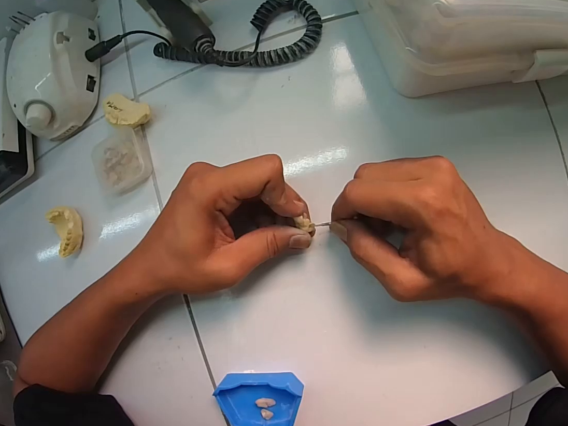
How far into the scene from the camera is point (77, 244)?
0.939 ft

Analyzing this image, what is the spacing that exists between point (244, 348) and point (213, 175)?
0.541 ft

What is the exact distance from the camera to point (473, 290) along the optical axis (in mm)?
183

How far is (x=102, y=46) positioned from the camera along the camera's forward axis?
0.264 meters

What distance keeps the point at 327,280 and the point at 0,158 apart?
0.375 metres

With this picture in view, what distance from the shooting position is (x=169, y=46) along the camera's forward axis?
0.887 feet

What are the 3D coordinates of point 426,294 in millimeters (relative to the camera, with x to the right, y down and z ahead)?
(94, 51, 188)

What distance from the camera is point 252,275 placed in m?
0.267

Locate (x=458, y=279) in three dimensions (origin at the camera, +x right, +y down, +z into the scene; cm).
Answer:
(11.3, 4.0, 17.8)

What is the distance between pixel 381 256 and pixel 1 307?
0.538 meters

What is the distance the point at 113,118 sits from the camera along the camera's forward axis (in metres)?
0.272

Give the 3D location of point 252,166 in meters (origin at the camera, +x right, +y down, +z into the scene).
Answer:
(-0.019, -0.028, 0.196)

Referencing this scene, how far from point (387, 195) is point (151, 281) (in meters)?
0.169

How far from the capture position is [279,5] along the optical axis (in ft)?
0.825

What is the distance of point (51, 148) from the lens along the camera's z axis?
306 millimetres

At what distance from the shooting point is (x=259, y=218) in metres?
0.251
